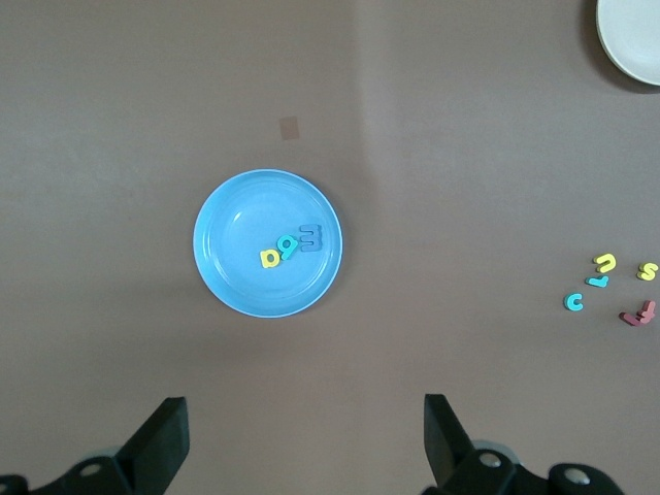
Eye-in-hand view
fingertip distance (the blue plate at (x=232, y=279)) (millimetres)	409
